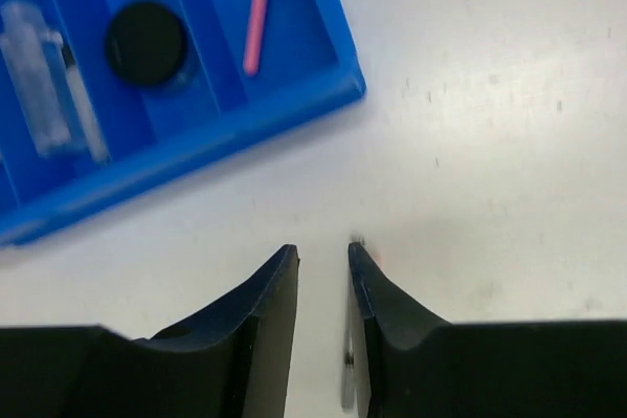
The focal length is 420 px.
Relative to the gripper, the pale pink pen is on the left.
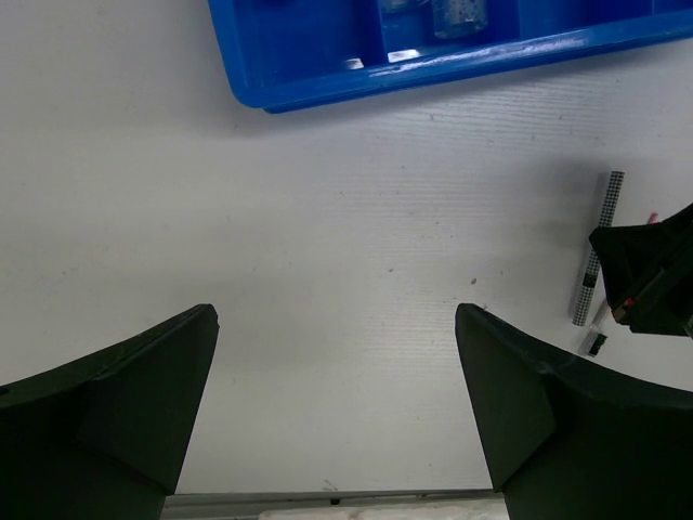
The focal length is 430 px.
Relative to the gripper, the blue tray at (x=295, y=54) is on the left.
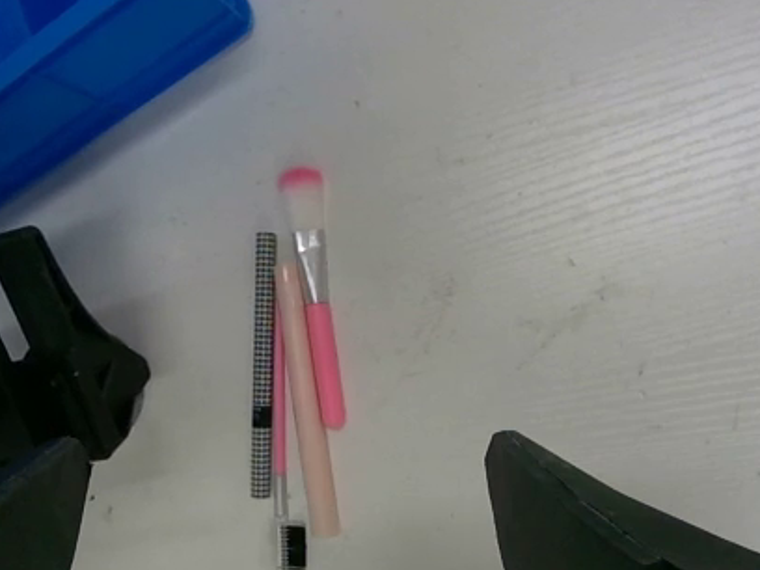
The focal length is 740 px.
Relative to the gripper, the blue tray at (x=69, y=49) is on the left.
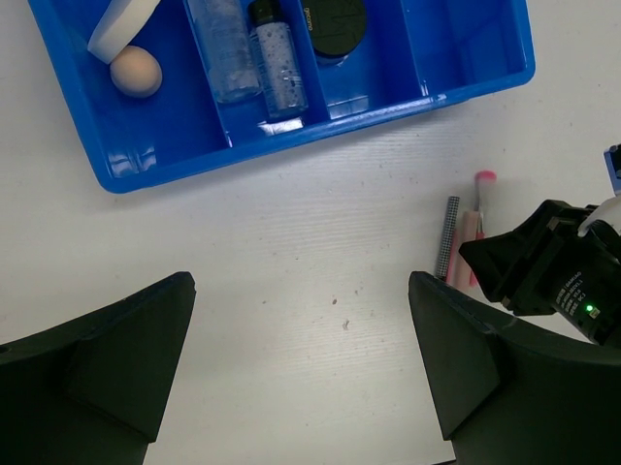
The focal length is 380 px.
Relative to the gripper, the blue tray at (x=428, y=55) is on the right.
